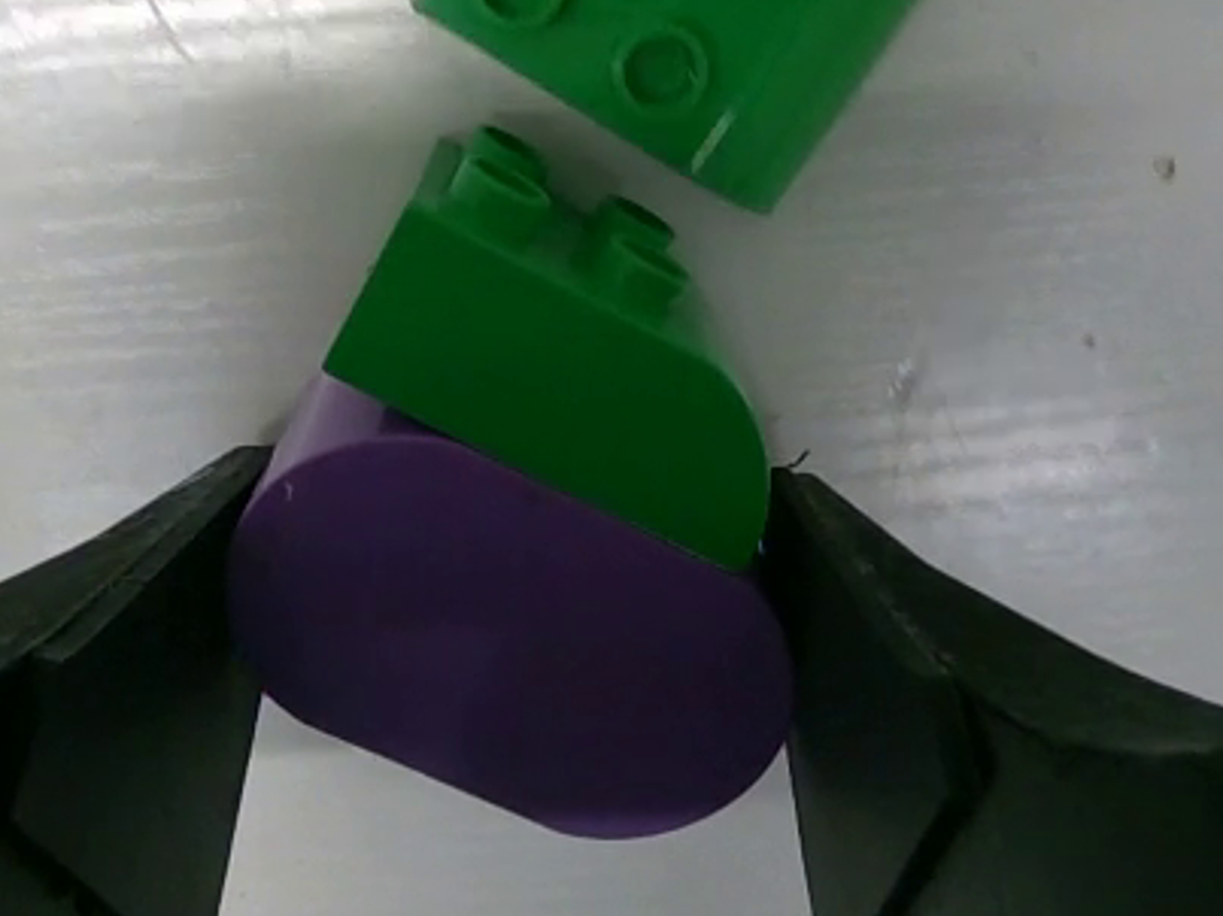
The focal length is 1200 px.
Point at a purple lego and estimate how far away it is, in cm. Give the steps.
Pixel: (438, 611)
Opposite edges: (244, 514), (767, 764)
Size in the image = √((767 − 244)² + (764 − 514)²) = 580 px
True size ≈ 6.1 cm
Depth = focal length × true size ÷ size in the image = 1200 × 6.1 ÷ 580 = 12.6 cm
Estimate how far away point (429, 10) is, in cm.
11.6
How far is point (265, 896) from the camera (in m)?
0.17
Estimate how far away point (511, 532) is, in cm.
11.8
